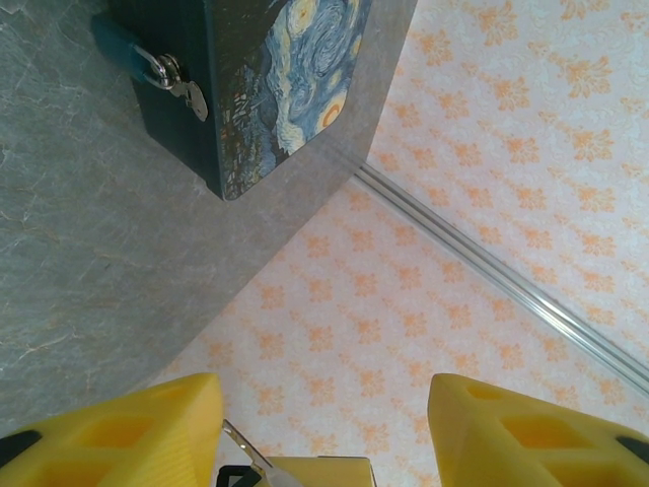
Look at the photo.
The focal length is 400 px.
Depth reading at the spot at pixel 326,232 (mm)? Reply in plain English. 844 millimetres, roughly.
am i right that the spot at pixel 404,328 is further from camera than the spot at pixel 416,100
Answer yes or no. Yes
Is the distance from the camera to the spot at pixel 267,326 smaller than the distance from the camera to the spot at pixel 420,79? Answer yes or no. No
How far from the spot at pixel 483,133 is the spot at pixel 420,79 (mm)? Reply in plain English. About 129 millimetres apart.
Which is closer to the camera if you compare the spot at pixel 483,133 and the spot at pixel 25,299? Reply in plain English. The spot at pixel 25,299 is closer to the camera.
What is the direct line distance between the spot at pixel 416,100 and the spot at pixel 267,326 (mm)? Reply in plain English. My estimate is 481 millimetres.
